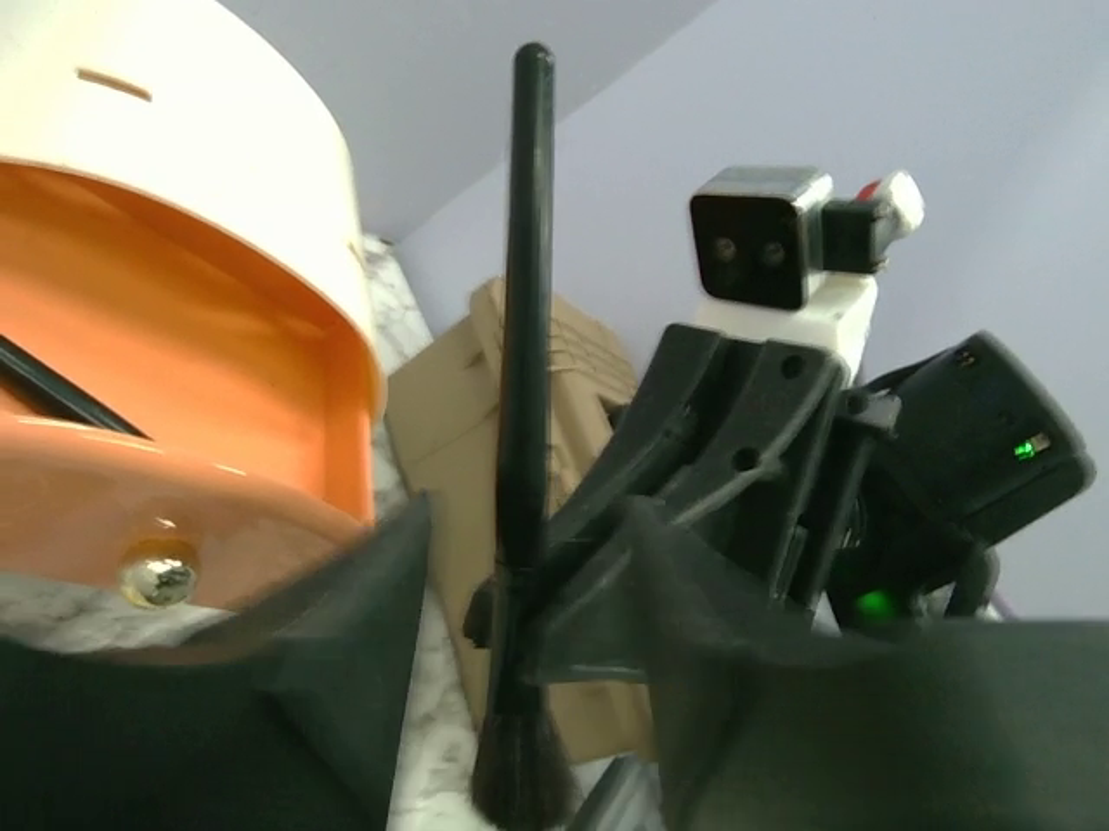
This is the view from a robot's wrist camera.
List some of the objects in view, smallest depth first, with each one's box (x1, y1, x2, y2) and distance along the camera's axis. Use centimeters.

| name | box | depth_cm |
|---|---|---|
| white and orange container | [0, 0, 385, 608] | 30.2 |
| tan box | [386, 279, 652, 762] | 66.8 |

